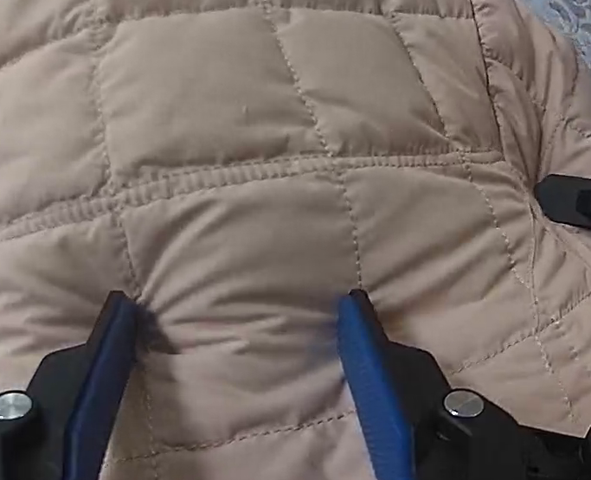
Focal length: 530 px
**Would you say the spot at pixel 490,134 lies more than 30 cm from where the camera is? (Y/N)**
N

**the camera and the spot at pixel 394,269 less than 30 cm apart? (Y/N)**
Y

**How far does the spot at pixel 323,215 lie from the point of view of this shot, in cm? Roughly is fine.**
14

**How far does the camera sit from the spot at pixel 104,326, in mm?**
103

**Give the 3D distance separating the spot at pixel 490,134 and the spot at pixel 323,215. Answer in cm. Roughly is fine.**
8

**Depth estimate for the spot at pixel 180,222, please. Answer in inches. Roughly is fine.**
5

